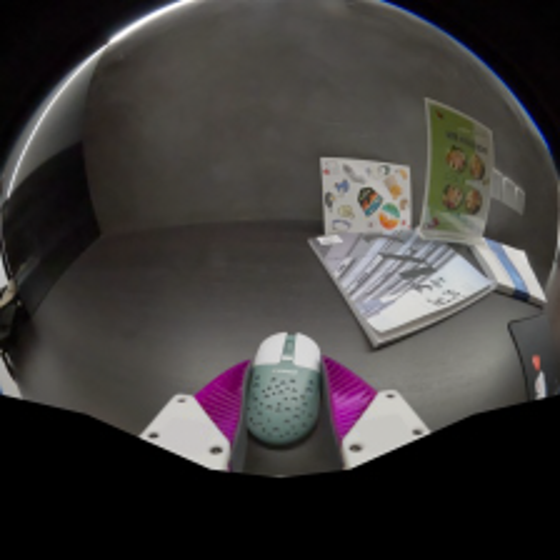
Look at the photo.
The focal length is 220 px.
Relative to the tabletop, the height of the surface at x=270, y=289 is 0.0 cm.
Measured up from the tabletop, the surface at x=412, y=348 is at 0.0 cm.
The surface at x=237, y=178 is 10.4 cm above the tabletop.
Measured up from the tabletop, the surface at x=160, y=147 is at 21.2 cm.
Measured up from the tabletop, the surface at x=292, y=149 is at 16.1 cm.
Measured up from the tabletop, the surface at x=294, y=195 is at 6.0 cm.
